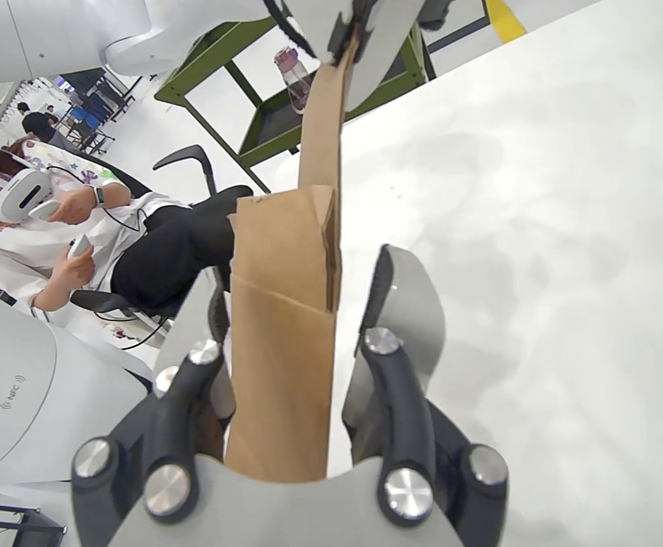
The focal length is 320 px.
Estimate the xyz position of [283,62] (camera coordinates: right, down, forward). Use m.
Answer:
(-0.141, -0.626, 0.901)

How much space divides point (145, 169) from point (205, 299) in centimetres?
322.7

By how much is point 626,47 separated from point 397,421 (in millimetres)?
515

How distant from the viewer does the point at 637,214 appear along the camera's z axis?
0.27m

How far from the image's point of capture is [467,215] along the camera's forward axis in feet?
1.18

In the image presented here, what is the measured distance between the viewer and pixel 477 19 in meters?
1.15

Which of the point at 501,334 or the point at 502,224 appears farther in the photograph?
the point at 502,224

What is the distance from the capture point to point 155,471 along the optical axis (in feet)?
0.20

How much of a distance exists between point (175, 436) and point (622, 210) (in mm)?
366

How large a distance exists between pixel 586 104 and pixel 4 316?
2.331ft

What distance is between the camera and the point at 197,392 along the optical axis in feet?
0.24

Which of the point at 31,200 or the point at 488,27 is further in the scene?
the point at 488,27

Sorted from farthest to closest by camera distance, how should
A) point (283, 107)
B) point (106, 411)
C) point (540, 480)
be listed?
1. point (283, 107)
2. point (106, 411)
3. point (540, 480)

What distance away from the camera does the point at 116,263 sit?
0.76 m

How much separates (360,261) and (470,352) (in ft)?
0.56

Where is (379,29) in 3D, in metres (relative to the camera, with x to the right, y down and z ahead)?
(0.016, -0.082, 0.104)

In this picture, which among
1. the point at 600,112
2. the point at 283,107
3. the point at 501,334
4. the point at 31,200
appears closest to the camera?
the point at 501,334

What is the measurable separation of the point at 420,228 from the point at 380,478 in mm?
348

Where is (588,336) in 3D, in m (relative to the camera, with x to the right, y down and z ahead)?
(0.197, 0.048, 0.250)

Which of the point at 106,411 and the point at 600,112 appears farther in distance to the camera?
the point at 106,411

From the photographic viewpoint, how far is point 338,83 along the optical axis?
0.11 meters

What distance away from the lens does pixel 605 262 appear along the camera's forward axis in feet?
0.88

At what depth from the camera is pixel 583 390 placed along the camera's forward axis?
0.24 meters
